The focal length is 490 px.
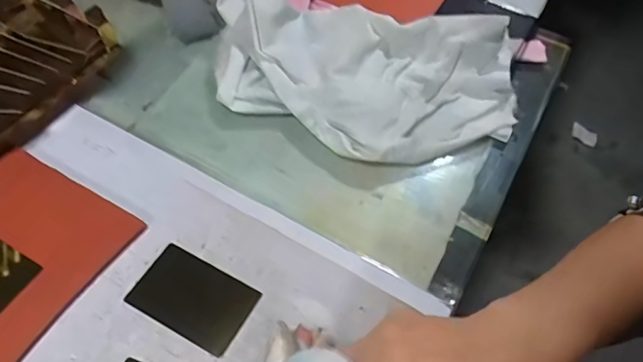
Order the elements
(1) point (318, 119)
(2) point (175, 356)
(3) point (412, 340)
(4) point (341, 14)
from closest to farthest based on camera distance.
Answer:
(3) point (412, 340), (2) point (175, 356), (1) point (318, 119), (4) point (341, 14)

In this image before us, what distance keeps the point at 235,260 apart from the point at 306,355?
15.0cm

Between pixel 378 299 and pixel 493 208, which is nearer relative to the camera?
pixel 378 299

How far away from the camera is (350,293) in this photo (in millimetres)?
356

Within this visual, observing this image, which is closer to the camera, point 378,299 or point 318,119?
point 378,299

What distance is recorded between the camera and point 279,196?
0.409 m

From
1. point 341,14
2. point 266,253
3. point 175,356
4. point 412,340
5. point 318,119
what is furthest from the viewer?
point 341,14

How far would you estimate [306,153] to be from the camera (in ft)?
1.422

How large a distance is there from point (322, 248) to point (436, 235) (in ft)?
0.308

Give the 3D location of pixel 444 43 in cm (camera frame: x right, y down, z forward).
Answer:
(11.9, -13.2, 47.0)

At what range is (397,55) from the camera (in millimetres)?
470

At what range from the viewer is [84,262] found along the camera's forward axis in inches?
14.58

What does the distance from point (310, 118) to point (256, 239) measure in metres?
0.121

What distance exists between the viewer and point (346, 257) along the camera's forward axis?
37.2 cm

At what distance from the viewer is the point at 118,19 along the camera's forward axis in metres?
0.542

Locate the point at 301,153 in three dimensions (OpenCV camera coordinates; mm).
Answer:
(-17, -24, 434)

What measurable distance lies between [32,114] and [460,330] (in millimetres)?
378

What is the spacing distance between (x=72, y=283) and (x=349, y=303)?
0.202 meters

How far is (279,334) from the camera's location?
255mm

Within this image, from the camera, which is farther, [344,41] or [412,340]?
[344,41]

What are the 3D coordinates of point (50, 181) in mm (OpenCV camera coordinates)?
(-221, 1, 408)

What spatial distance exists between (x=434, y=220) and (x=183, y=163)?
217 millimetres

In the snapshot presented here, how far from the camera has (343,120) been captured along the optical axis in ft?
1.383
